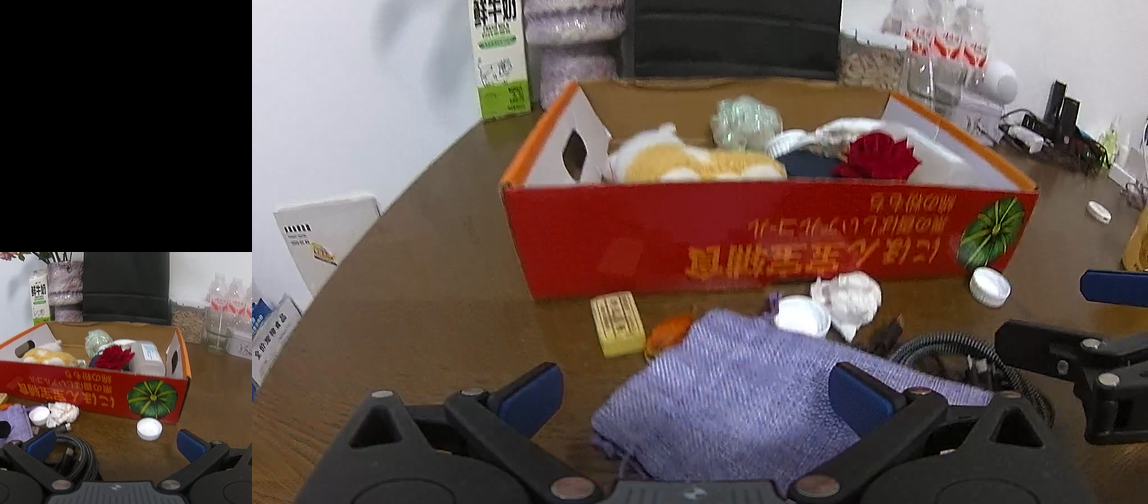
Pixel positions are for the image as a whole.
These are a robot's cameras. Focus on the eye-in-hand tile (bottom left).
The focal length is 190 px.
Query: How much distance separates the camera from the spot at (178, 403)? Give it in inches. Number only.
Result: 8.5
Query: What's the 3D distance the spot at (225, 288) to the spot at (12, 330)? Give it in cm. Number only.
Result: 94.1
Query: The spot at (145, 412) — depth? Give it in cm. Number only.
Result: 23.3
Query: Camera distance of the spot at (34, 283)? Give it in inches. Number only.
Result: 21.5
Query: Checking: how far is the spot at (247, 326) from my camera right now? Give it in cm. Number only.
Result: 48.3
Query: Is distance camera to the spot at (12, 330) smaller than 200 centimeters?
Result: Yep.
